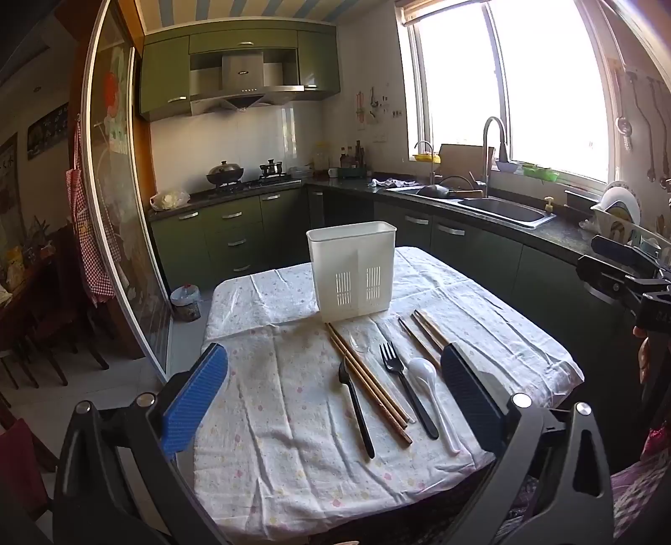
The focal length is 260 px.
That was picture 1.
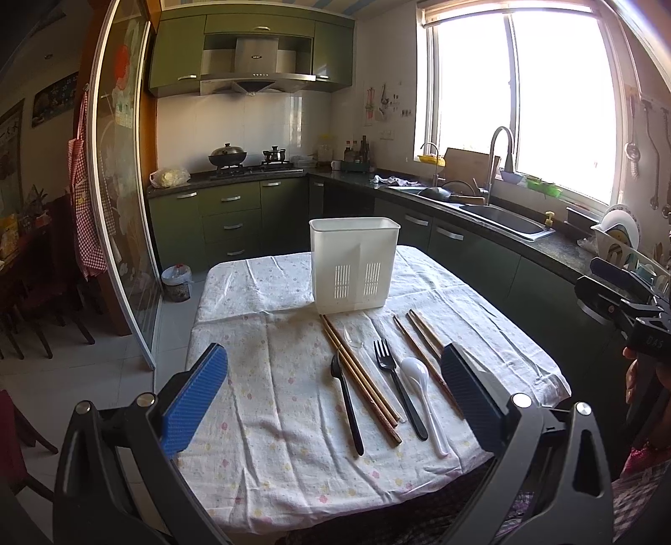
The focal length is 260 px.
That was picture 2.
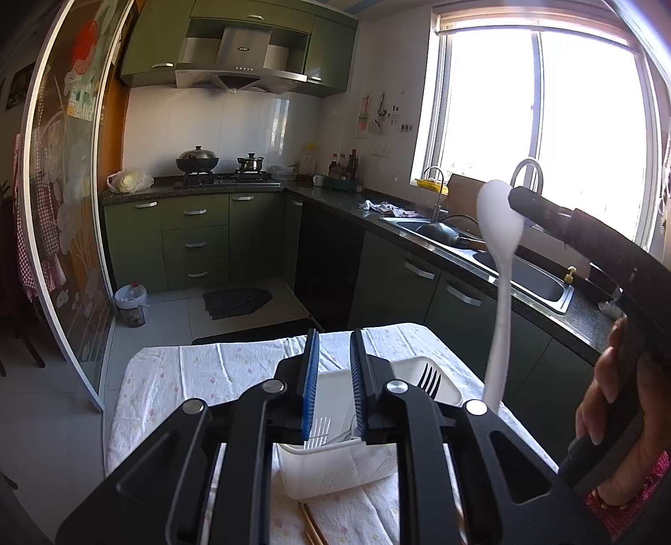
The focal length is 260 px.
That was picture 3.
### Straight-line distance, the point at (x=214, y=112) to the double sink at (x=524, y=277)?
230.2 centimetres

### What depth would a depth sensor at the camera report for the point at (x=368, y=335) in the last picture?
48.7 centimetres

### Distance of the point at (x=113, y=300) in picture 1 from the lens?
108.7 centimetres

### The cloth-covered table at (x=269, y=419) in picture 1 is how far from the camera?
28.0 centimetres

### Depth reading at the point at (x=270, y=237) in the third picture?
180.9 centimetres

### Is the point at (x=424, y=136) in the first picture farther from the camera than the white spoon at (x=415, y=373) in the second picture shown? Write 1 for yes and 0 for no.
1

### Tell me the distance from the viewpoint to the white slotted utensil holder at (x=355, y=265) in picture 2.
42.2 centimetres

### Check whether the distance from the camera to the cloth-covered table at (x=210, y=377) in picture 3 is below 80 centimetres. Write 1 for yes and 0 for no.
1

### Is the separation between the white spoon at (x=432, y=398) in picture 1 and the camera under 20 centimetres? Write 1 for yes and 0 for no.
0

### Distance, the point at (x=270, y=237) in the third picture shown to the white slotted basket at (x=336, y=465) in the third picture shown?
176.7 centimetres

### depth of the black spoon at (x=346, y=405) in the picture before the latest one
28.5 centimetres

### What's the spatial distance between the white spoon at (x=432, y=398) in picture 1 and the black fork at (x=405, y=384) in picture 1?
4.4 centimetres

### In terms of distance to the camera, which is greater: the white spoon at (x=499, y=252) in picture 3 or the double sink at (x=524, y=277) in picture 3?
the double sink

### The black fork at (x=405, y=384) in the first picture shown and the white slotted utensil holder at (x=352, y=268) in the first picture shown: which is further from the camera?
the white slotted utensil holder

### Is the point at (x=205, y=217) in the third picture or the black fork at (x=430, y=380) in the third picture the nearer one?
the black fork at (x=430, y=380) in the third picture

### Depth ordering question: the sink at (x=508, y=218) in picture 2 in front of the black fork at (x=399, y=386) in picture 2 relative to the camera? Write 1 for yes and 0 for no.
0

